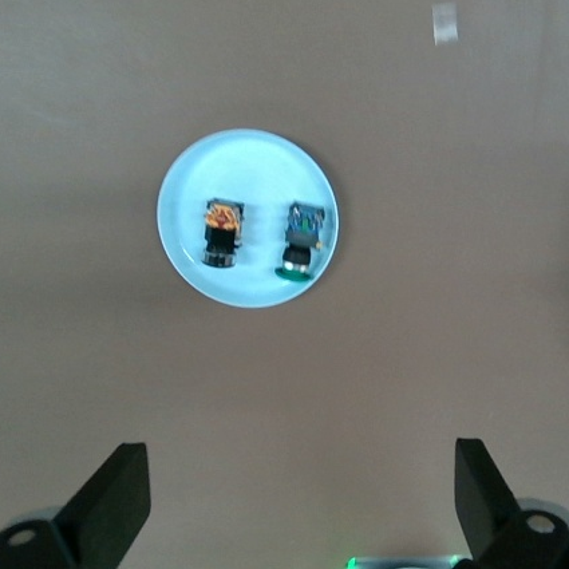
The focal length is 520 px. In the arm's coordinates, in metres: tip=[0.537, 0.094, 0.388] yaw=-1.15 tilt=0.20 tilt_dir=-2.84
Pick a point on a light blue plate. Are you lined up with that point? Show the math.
Light blue plate: at (251, 168)
Going straight down, the gripper lands at: (335, 212)
Gap right in the picture ≈ -0.086 m
Gap up in the picture ≈ 0.043 m
Picture right, in the arm's axes = (cos(yaw), sin(yaw)) = (cos(-1.15), sin(-1.15)) = (0.408, -0.913)
Picture up, in the arm's axes = (-sin(yaw), cos(yaw)) = (0.913, 0.408)
Move = gap right × picture right + gap up × picture up = -0.086 × (0.408, -0.913) + 0.043 × (0.913, 0.408) = (0.004, 0.096) m
Goal = tip + move = (0.537, 0.094) + (0.004, 0.096) = (0.541, 0.190) m
Distance to move = √(0.004² + 0.096²) = 0.096 m
Lined up (within 0.02 m)? 0.096 ≥ 0.02, so no
